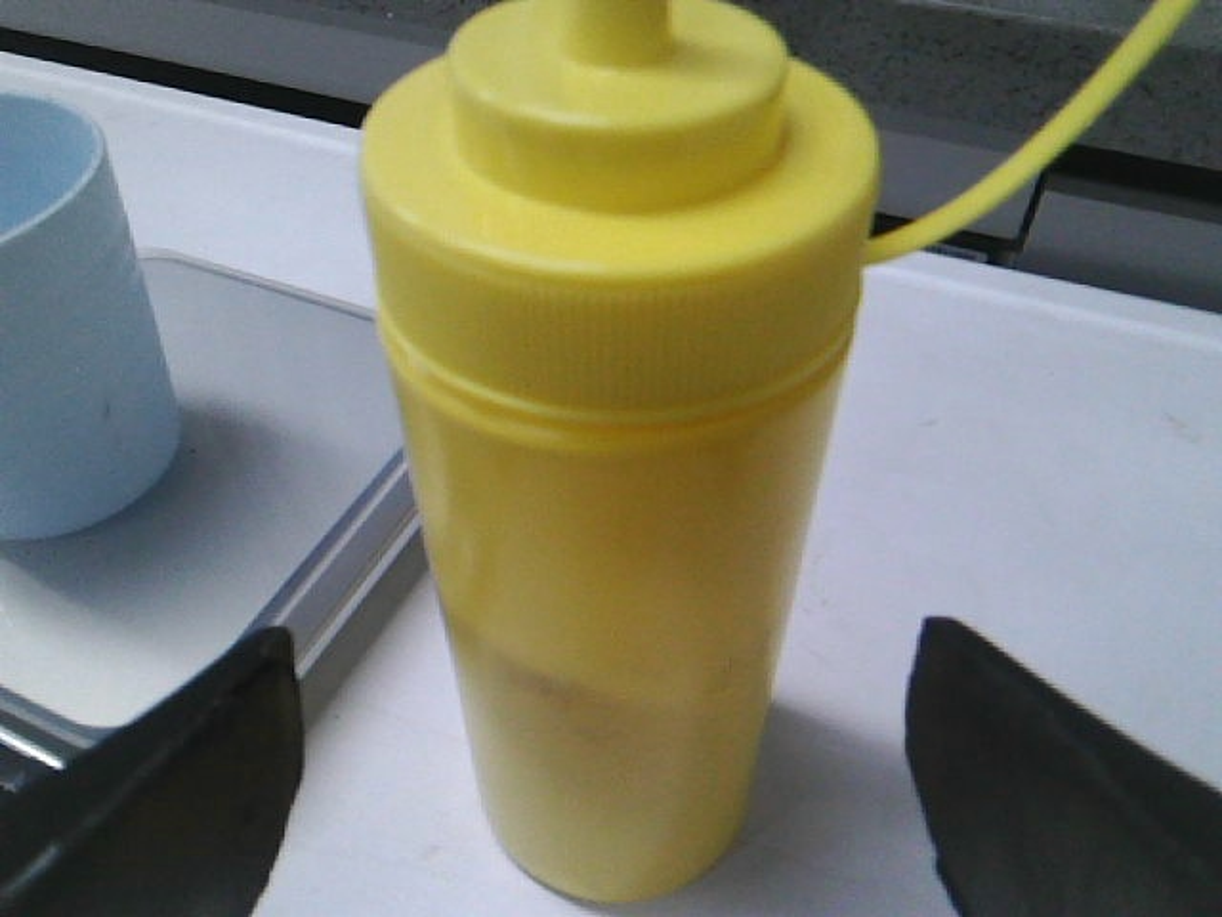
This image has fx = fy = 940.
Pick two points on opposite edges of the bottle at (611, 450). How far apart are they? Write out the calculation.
Actual size ≈ 5.4 cm
Opposite edges: (409, 450), (821, 450)
Size in pixels = 821 - 409 = 412 px
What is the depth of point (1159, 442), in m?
0.305
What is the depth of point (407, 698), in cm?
23.7
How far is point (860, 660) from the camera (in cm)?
24.7
